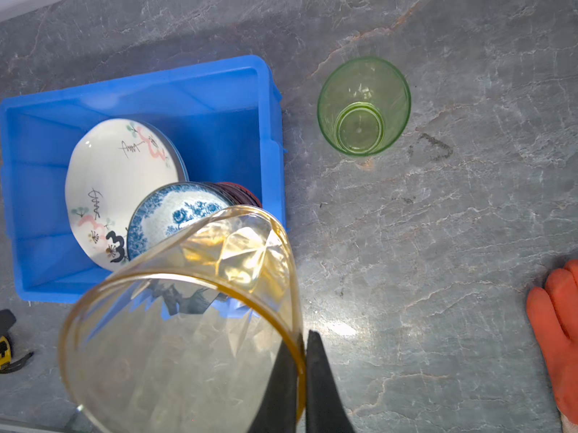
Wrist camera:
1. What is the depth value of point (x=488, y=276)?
0.282 metres
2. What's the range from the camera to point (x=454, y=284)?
0.292 metres
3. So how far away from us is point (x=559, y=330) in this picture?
0.252 metres
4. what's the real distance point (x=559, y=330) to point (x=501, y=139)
0.203 metres
